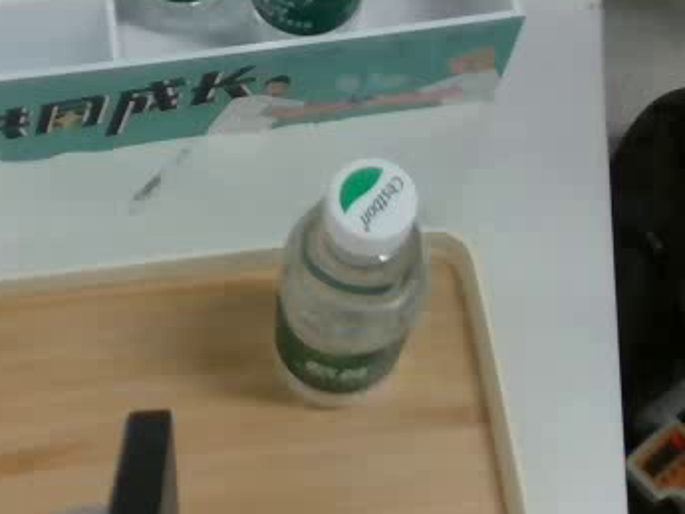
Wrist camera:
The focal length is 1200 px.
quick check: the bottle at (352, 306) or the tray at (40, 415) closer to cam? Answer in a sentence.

Of the bottle at (352, 306) and the tray at (40, 415), the camera is closer to the bottle.

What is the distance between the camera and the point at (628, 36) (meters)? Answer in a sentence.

From where the picture was taken, the point at (628, 36) is about 1.315 metres away.

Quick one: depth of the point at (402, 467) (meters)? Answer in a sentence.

Looking through the camera, the point at (402, 467) is about 0.573 metres away.

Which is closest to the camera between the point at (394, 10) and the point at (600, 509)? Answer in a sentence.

From the camera's viewpoint, the closer of the point at (394, 10) and the point at (600, 509) is the point at (600, 509).

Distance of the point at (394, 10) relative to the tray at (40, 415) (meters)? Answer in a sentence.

Measured point to point, the tray at (40, 415) and the point at (394, 10) are 0.292 metres apart.

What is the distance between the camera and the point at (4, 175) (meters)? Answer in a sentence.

The z-distance from the camera to the point at (4, 175) is 0.615 metres.

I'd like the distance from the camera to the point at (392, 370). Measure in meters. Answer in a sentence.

In camera coordinates, the point at (392, 370) has a depth of 0.592 metres.

